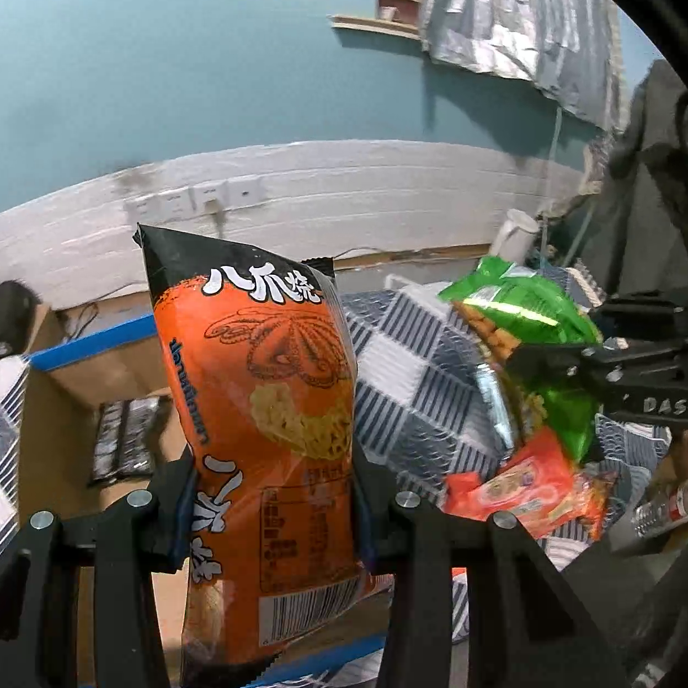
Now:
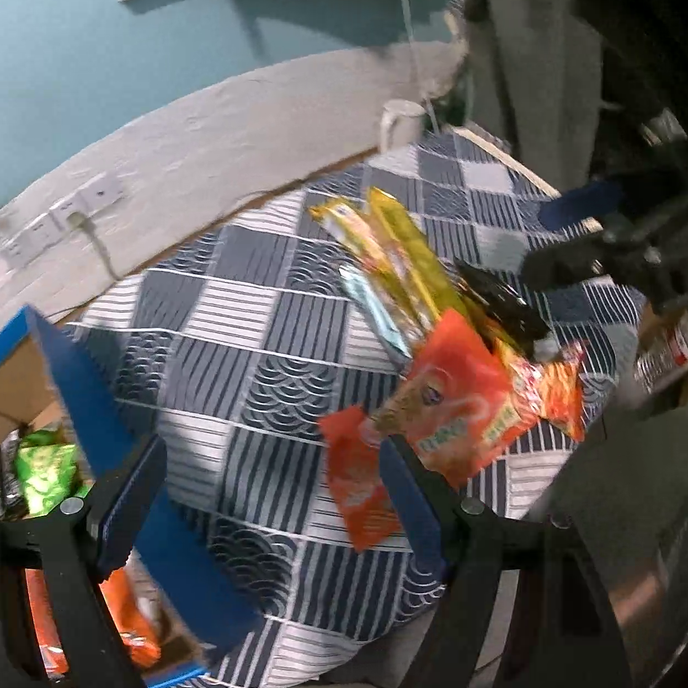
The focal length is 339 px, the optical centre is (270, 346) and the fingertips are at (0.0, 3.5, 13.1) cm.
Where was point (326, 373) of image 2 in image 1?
[450, 441]
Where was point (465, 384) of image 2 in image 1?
[547, 477]
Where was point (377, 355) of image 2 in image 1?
[484, 439]
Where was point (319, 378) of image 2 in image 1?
[445, 444]
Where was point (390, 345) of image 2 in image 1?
[497, 434]
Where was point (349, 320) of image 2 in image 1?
[471, 407]
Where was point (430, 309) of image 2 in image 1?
[535, 418]
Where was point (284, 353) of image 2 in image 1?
[425, 416]
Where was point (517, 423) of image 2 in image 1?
[569, 512]
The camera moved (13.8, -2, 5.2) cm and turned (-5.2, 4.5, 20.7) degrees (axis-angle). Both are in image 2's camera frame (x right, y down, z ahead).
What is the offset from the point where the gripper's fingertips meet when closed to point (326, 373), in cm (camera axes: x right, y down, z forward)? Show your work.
Same point in image 1: (450, 441)
Lens distortion: too large to triangulate
Depth by eye ≈ 28.5 cm
Right of the camera = (x - centre x) · depth / focal length = (326 - 270) · 28.5 / 339 = 4.7 cm
Down from the camera = (y - centre y) · depth / focal length = (373 - 346) · 28.5 / 339 = 2.3 cm
From the fingertips = (right, down, depth) - fingertips = (4.7, 2.3, 28.5) - (0.0, 3.5, 13.1) = (4.7, -1.2, 15.4) cm
If I closed now, would that point be between the fingertips? no
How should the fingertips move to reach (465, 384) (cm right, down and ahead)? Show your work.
Same point in image 1: (547, 477)
Lens distortion: too large to triangulate
Depth by eye ≈ 19.8 cm
Right of the camera ≈ 12.9 cm
Down from the camera ≈ 2.5 cm
From the fingertips = (right, down, depth) - fingertips = (12.9, 2.5, 19.8) - (0.0, 3.5, 13.1) = (12.9, -1.0, 6.7) cm
If I closed now, would that point be between the fingertips? no
